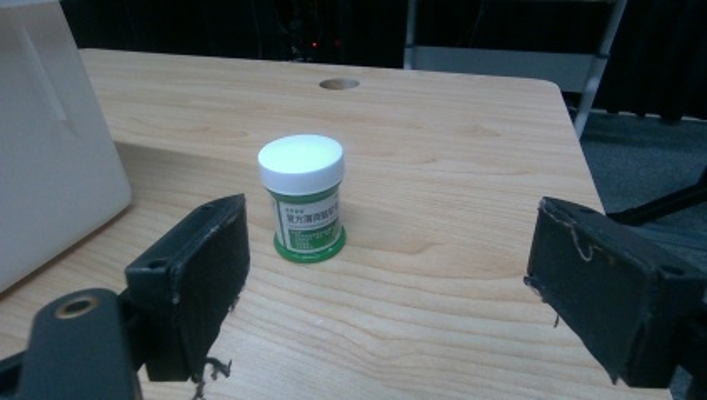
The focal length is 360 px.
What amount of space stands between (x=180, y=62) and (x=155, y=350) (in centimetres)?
58.8

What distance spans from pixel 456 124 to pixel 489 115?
0.043 meters

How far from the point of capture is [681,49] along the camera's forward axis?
192.2 centimetres

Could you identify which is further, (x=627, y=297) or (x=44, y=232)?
(x=44, y=232)

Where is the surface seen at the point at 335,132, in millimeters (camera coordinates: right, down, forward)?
(-15, -60, 324)

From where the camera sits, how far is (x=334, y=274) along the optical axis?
0.593 feet

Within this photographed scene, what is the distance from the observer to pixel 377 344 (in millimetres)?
147

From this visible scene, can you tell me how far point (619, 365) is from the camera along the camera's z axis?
0.223 feet

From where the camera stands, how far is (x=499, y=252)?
0.192 m

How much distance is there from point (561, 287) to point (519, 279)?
10.0 centimetres

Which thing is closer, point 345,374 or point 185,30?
point 345,374

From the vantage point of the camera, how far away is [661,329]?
6.2 cm

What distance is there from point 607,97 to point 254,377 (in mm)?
2614

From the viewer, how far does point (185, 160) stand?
28.5 cm

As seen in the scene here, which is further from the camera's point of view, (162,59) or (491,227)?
(162,59)

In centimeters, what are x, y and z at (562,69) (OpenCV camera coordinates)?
(85.5, -53.2, 146.7)

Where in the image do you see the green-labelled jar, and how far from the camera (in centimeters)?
(302, 199), 16.6 centimeters

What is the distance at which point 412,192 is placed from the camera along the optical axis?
0.792ft
